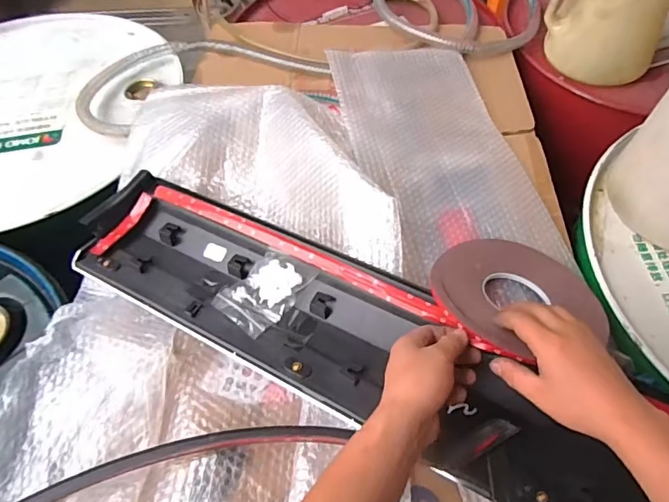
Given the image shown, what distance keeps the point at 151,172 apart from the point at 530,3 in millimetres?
859

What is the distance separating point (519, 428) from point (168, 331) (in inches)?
15.58

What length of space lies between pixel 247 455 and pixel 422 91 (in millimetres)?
588

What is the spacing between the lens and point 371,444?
36.8 centimetres

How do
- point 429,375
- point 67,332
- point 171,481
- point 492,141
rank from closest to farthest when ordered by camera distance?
point 429,375 → point 171,481 → point 67,332 → point 492,141

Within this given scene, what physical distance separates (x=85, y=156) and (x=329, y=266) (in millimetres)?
480

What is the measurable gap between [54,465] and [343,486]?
335mm

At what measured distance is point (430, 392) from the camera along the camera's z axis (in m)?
0.401

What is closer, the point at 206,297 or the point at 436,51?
the point at 206,297

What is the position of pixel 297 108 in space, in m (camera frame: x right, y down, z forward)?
(-0.053, -0.211, 0.706)

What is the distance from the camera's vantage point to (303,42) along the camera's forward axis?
93.2 centimetres

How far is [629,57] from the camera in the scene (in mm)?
795

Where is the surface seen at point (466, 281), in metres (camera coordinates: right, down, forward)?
(0.151, 0.033, 0.546)

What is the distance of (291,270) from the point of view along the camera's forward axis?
594 mm

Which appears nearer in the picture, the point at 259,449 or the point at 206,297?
the point at 259,449

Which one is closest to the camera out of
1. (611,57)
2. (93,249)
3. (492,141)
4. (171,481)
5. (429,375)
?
(429,375)

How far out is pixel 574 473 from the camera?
17.62 inches

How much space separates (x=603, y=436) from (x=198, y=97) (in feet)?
2.254

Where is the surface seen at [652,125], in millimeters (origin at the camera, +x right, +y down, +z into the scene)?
(384, -152, 550)

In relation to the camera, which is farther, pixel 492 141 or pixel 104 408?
pixel 492 141

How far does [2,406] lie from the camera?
0.520m

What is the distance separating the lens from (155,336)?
579 millimetres

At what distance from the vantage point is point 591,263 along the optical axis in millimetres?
582
